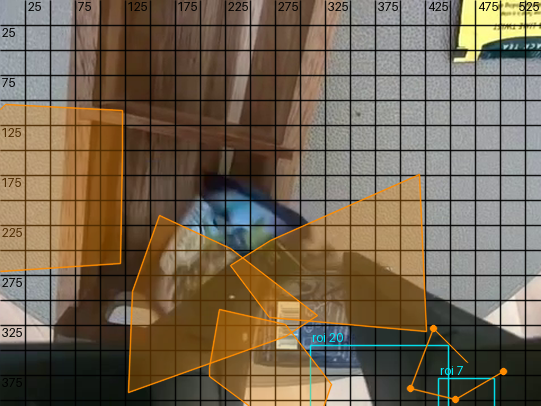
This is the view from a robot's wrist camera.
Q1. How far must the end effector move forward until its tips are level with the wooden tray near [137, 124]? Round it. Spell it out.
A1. Two centimetres.

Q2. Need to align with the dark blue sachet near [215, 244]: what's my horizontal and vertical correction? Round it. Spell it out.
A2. Left: three centimetres, up: zero centimetres.

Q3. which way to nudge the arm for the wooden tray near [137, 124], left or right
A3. Left.

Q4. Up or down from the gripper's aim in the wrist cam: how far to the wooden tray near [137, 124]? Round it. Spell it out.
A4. Up: four centimetres.

